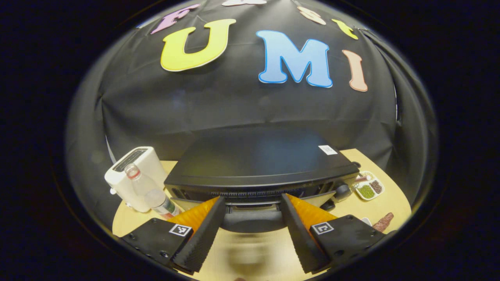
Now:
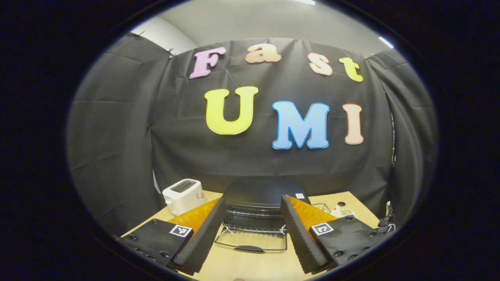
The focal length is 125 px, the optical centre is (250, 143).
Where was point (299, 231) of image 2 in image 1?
on the gripper
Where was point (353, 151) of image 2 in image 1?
[358, 99]
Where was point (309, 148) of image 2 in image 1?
[310, 86]
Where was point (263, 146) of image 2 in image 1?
[245, 82]
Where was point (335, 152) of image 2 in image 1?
[341, 95]
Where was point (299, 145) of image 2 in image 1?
[296, 79]
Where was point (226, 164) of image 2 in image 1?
[190, 117]
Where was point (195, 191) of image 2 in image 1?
[148, 165]
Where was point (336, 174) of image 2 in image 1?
[342, 126]
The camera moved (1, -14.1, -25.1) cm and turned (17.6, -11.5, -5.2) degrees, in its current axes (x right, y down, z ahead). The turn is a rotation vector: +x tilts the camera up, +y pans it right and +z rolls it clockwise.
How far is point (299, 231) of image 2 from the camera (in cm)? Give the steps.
In image 1: it moves with the camera, so can't triangulate
Estimated depth ≈ 6.4 cm
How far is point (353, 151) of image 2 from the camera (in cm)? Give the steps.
In image 1: (358, 99)
Lens distortion: too large to triangulate
Estimated depth ≈ 63.3 cm
